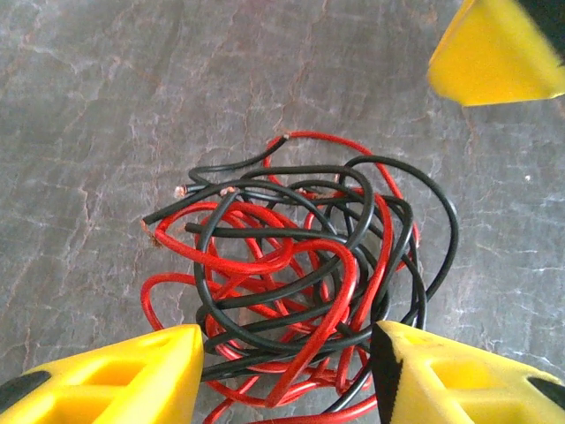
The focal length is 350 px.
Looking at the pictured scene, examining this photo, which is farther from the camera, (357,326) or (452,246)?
(452,246)

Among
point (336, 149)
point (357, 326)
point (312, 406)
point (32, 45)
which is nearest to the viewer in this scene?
point (357, 326)

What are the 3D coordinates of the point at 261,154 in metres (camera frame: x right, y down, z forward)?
(-0.009, -0.032, 0.191)

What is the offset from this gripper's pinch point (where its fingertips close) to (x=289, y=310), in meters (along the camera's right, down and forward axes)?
(0.004, 0.011, 0.067)

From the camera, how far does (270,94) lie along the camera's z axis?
8.18 inches

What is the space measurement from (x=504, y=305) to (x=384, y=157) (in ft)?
0.304

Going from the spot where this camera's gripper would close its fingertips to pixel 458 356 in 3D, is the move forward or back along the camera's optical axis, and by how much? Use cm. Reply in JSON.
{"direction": "back", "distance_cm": 2.3}

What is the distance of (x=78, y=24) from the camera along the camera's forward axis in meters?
0.223

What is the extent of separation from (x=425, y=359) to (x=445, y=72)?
3.33 inches

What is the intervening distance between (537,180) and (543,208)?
0.67 inches

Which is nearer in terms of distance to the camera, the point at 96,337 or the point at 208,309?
the point at 208,309

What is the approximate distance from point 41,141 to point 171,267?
4.18 inches

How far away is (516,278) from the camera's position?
0.565 feet

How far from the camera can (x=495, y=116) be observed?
207mm

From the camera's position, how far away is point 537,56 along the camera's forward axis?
3.30 inches

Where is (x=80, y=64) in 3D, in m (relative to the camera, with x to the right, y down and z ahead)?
(-0.122, -0.092, 0.212)

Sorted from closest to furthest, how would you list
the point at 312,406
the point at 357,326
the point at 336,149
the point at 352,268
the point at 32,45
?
the point at 352,268 < the point at 357,326 < the point at 312,406 < the point at 336,149 < the point at 32,45

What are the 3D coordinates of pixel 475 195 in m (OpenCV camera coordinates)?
(0.107, -0.009, 0.188)

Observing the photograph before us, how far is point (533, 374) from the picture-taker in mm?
63

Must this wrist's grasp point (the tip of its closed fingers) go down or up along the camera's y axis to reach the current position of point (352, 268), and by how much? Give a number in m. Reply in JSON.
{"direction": "up", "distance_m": 0.019}

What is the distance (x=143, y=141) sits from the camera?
0.637 feet

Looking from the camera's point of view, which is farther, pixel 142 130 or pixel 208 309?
pixel 142 130

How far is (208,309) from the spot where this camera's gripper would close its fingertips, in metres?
0.024

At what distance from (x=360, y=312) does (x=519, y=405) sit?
0.060 meters

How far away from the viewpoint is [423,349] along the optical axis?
73 mm

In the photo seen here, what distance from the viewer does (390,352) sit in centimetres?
7.7

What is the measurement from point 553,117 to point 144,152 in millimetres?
241
